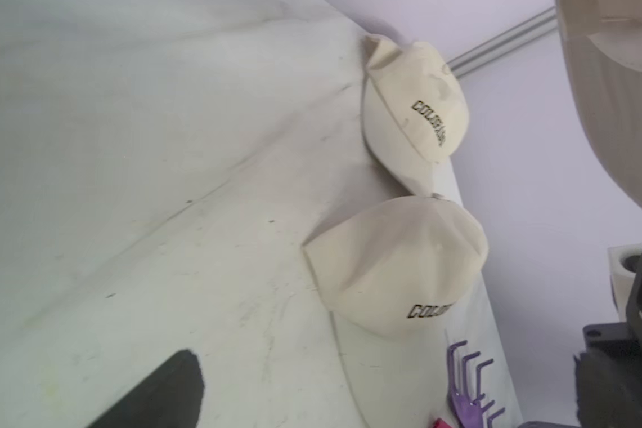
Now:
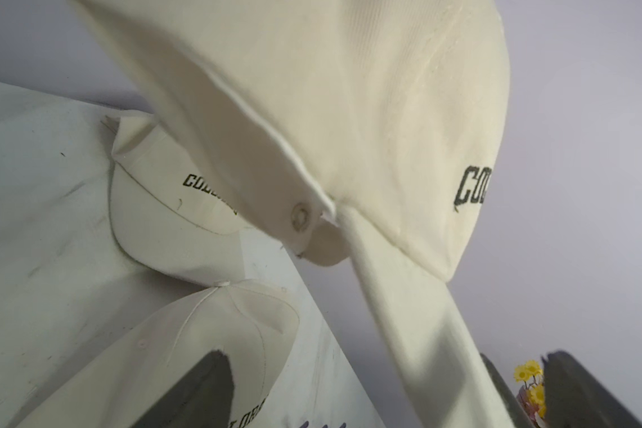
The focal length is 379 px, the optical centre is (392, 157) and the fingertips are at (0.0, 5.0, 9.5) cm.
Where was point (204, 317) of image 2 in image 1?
[430, 215]
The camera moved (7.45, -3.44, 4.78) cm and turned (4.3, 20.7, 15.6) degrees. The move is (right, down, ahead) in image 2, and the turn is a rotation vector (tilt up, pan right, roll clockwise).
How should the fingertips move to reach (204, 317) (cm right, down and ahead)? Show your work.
Match in image 1: (430, 215)
Lens distortion: small
Without the rotation = (430, 215) rotated by (-4.3, -20.7, -15.6) degrees = (311, 252)
Disparity in x = 311 - 204 = 107 px
Pixels from centre = 311 - 392 = -81 px
Depth = (focal length × move right - pixels from centre × move ahead) / disparity = (379 × 7.45 - (-81) × 4.78) / 107 = (2823.55 - (-387.18)) / 107 = 3210.73 / 107 = 30.0 cm
Right of the camera ≈ -14.9 cm
Down from the camera ≈ 11.8 cm
Offset = (right, down, depth) - fingertips = (-14.9, 11.8, 30.0) - (0.0, 5.0, 9.5) = (-14.9, 6.8, 20.5) cm
Between the fingers? no
